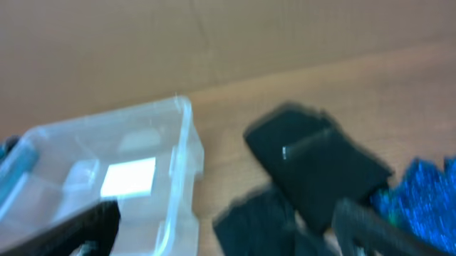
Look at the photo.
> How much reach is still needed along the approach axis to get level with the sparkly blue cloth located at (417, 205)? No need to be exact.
About 0.16 meters.
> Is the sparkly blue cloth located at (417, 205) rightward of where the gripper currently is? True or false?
True.
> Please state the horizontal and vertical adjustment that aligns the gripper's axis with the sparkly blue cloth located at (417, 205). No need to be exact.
0.25 meters to the right, 0.15 meters down.
